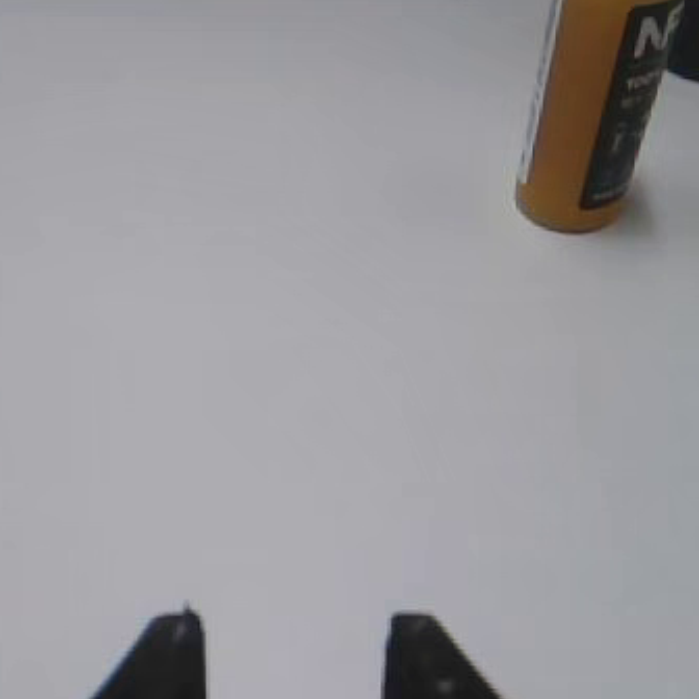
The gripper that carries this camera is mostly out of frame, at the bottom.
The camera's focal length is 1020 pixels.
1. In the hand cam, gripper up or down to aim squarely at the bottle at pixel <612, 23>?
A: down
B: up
B
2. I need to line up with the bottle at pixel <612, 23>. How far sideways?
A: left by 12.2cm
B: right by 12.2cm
B
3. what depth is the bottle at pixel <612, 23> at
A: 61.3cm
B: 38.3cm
B
